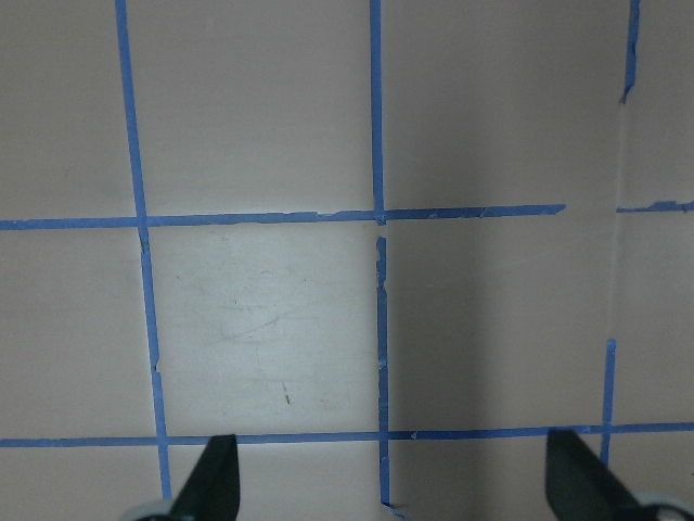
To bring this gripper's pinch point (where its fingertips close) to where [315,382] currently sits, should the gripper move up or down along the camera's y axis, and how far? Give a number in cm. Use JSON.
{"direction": "down", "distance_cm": 7.0}

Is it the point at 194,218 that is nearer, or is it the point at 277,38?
the point at 277,38

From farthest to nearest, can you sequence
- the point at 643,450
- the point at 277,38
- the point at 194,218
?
the point at 643,450 → the point at 194,218 → the point at 277,38

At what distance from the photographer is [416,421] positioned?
54.3 centimetres

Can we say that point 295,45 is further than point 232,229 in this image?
No

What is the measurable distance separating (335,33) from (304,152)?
0.114 metres

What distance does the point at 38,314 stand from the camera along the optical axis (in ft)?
1.716

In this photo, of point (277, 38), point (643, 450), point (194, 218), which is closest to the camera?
point (277, 38)

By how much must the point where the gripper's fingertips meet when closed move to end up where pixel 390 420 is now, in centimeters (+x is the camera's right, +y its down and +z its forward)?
(3.2, 11.3, 38.2)

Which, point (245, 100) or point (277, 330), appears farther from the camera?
point (277, 330)

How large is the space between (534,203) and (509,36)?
161 mm

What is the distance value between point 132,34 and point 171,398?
368 mm

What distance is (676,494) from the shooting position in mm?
557

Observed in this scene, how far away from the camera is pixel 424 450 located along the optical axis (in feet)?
1.799

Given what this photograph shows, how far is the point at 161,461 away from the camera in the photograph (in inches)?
21.72

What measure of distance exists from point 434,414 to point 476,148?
0.281 metres

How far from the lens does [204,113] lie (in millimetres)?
487

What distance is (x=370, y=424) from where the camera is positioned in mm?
543

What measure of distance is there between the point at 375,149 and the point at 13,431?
1.620ft

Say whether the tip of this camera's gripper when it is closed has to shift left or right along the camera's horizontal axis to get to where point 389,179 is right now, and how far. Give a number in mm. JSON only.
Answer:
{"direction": "right", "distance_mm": 27}

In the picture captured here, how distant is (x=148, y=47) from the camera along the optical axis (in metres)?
0.476

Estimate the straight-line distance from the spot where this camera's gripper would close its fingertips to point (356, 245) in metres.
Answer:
0.357

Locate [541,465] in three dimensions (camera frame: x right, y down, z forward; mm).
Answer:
(210, 222, 551)

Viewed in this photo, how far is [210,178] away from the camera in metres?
0.498

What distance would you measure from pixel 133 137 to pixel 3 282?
206 millimetres

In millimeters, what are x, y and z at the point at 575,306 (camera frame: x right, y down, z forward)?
(233, 46, 520)

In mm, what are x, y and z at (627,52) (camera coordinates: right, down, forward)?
(264, -200, 477)
